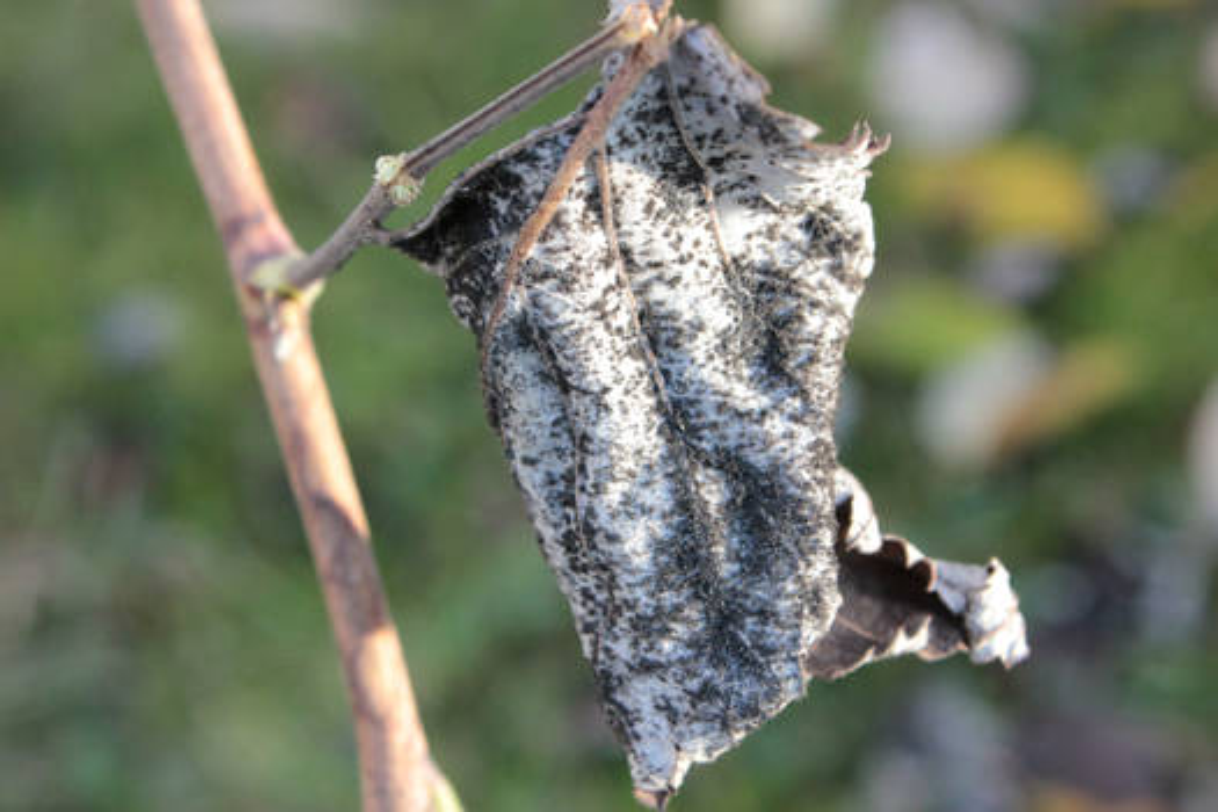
### Give me the range from the camera to the withered brown leaf portion at (690, 402).
[A] 165 millimetres
[B] 279 millimetres
[A]

### Estimate how far from the lens the point at (620, 191) is.
[A] 156 millimetres
[B] 106 millimetres
[C] 72 millimetres
[A]

### What's the camera's distance to the point at (288, 416)?
[A] 418 millimetres
[B] 193 millimetres
[C] 41 millimetres
[D] 89 millimetres
[B]

### Based on this photo, what's the distance between the point at (940, 590) and the withered brown leaf portion at (690, 402)?
[A] 15 millimetres
[B] 7 millimetres
[C] 30 millimetres
[C]

